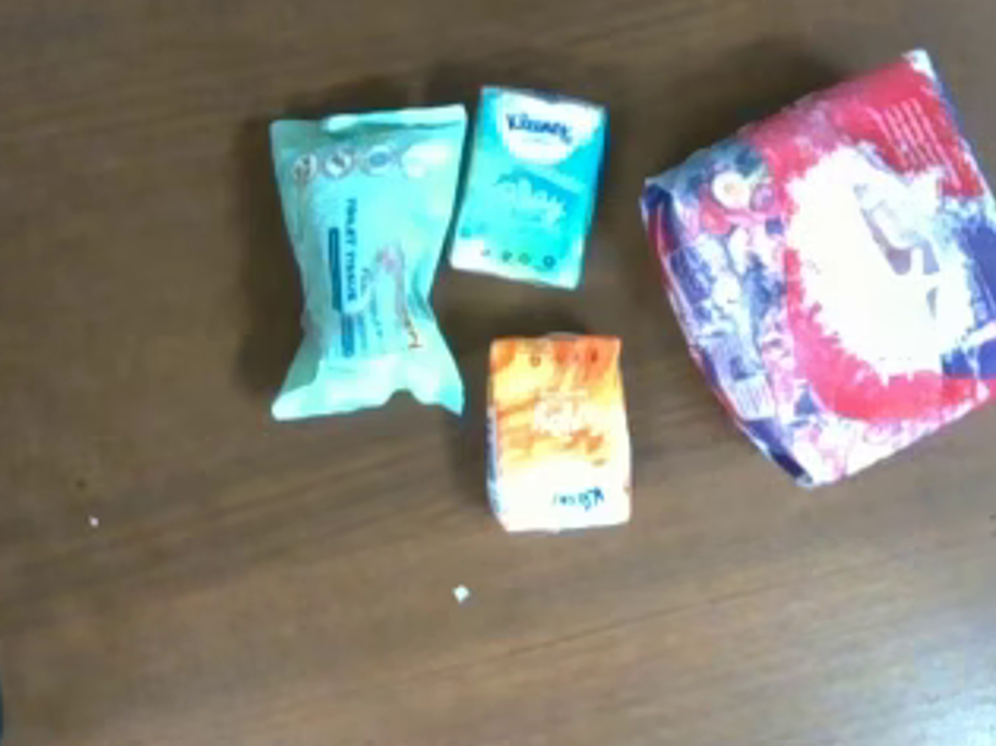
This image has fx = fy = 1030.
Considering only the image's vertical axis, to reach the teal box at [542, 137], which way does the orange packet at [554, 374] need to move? up
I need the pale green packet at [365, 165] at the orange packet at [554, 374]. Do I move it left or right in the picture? right
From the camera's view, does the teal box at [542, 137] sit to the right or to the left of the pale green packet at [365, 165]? right
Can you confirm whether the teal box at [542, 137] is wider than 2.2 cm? yep
